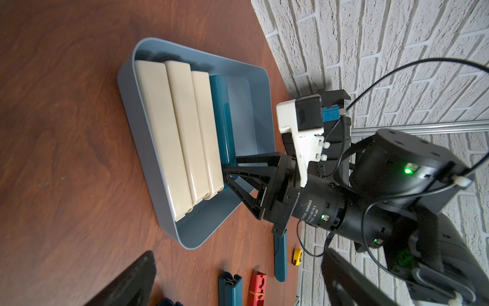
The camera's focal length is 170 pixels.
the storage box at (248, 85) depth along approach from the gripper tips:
0.317 m
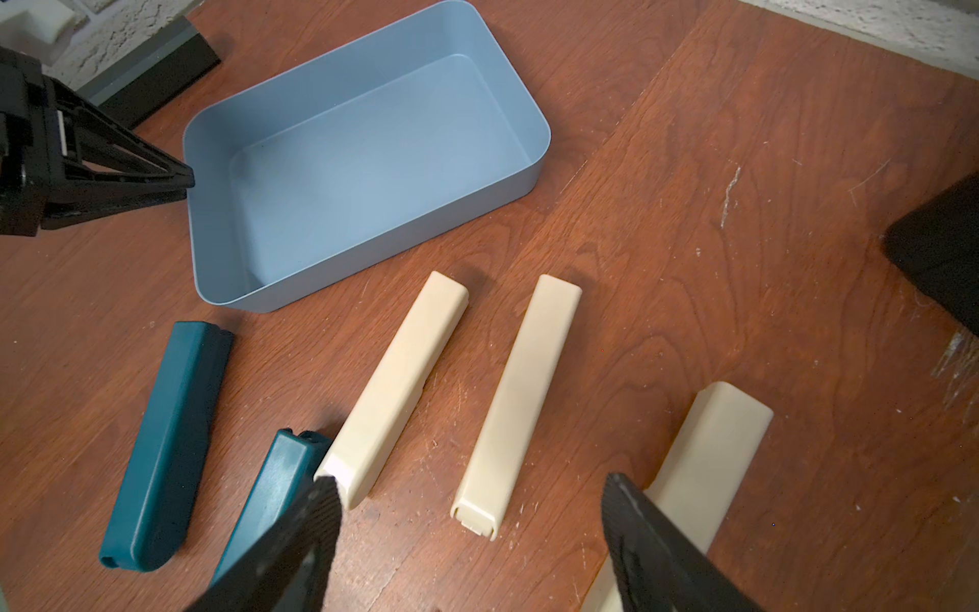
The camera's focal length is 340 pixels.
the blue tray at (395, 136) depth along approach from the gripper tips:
0.272 m
